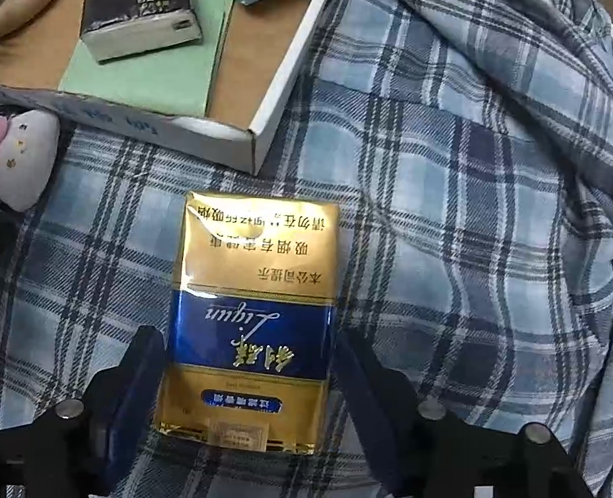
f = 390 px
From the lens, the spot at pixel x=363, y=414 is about 4 inches away.
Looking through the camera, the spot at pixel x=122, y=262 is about 5 inches away.
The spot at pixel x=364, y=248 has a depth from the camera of 6 inches.
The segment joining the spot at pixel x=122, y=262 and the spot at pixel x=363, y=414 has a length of 4 inches.
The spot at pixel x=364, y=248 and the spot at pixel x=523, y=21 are 6 inches apart.
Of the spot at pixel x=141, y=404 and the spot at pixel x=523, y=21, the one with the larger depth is the spot at pixel x=523, y=21.
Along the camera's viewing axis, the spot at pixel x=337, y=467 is 5 inches out.
